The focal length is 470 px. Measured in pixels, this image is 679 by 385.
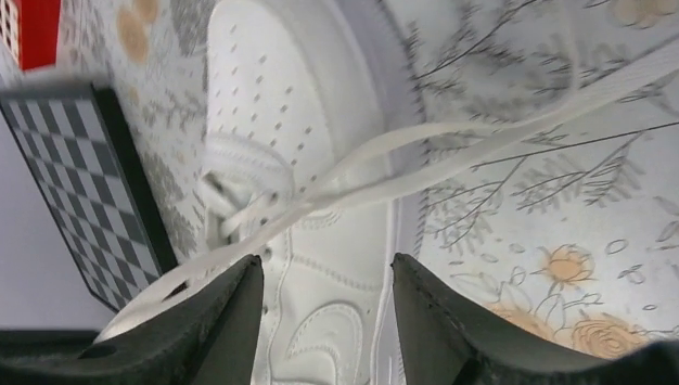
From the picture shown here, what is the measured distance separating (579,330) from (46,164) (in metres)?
0.588

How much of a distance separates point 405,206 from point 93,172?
1.198 ft

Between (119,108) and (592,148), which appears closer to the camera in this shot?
(592,148)

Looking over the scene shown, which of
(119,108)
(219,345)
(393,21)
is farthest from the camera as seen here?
(119,108)

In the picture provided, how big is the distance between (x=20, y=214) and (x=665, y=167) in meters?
0.781

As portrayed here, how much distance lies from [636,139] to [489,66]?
0.188ft

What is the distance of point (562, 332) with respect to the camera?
0.210 meters

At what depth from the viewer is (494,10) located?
6.84 inches

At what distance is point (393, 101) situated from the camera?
0.207 metres

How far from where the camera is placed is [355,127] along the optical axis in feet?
0.656

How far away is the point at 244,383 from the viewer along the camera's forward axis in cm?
11.5

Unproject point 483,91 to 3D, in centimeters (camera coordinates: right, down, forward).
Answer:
(5.7, -4.0, 18.9)

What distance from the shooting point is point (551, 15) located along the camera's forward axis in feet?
0.532

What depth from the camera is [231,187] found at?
202mm

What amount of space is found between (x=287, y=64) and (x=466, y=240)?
11.5 cm

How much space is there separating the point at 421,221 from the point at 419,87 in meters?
0.068

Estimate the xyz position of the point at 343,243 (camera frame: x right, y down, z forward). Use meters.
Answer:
(0.002, 0.023, 0.209)

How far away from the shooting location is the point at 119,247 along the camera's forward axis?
19.78 inches

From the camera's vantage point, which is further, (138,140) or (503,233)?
(138,140)

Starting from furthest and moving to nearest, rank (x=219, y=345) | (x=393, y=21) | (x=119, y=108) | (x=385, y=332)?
(x=119, y=108) → (x=385, y=332) → (x=393, y=21) → (x=219, y=345)

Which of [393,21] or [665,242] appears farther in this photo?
[393,21]

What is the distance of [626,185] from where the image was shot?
0.169 m

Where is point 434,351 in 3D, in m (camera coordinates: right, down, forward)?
(0.019, 0.031, 0.091)
